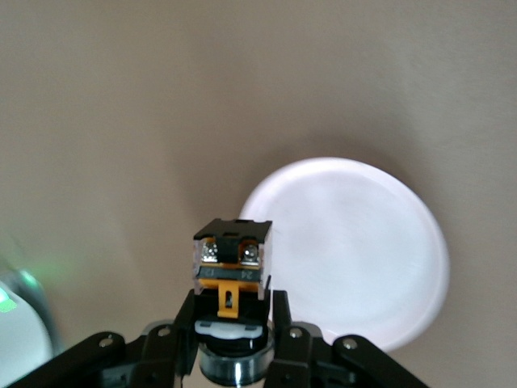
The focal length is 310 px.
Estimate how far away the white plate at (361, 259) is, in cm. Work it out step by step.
True span ≈ 18.4 cm
Opposite edges: (295, 163), (410, 339)
Apparent span = sqrt((410 - 295)^2 + (339 - 163)^2) = 210 px
Depth = focal length * true span / apparent span = 310 * 18.4 / 210 = 27.2 cm
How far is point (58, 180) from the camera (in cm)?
42.6
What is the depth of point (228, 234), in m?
0.133
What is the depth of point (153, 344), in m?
0.110
